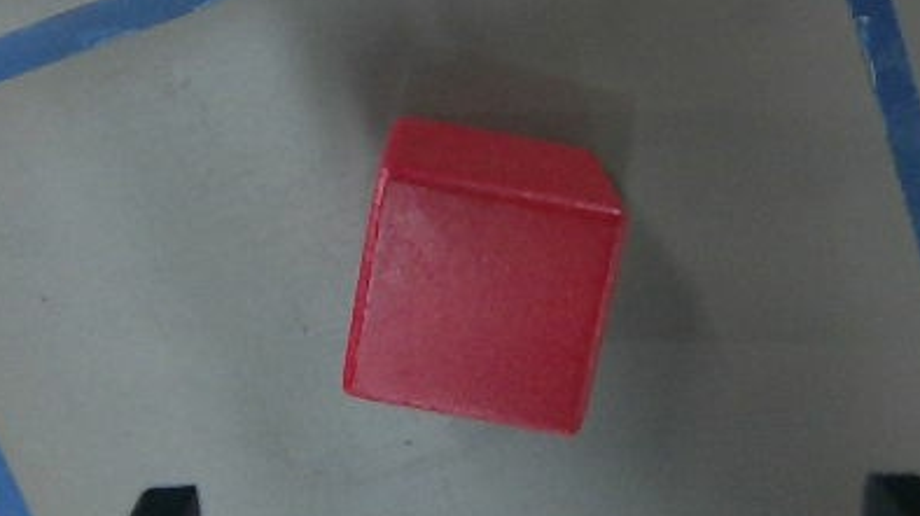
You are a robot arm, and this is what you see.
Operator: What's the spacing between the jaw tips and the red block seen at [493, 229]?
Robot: about 5.9 cm
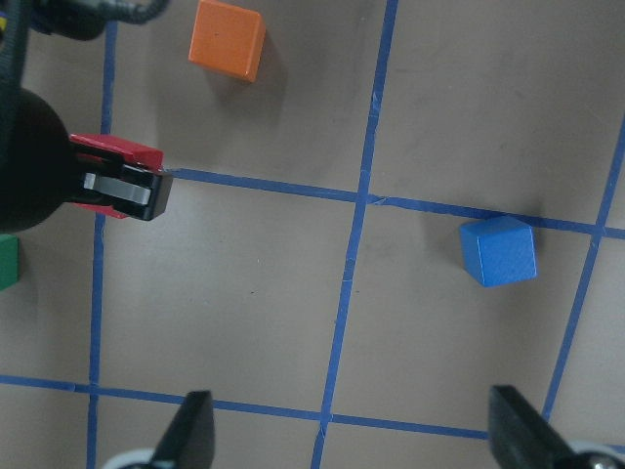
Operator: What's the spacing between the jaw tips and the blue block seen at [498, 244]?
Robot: about 28.4 cm
